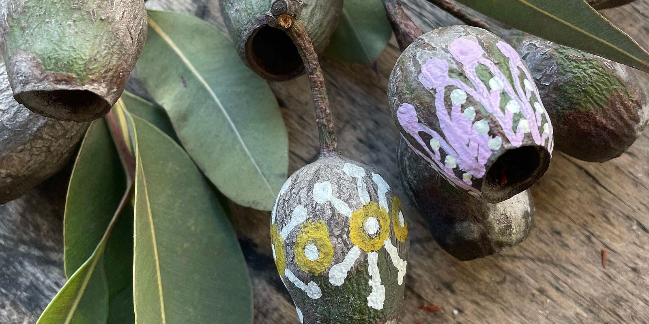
Depth-wise, which is further back, the large gum nut at (472, 111) or the green eucalyptus leaf at (217, 107)?
a) the green eucalyptus leaf
b) the large gum nut
a)
Does a 60 mm opening suffice to grasp the green eucalyptus leaf at (217, 107) across its width?
a) No
b) Yes
b)
Planning a pinch grasp on the large gum nut at (472, 111): how wide is it?
a) 104 mm
b) 53 mm
c) 27 mm
c)
Distance of the green eucalyptus leaf at (217, 107) relative to the large gum nut at (472, 111)?
a) 41 mm
b) 76 mm
b)
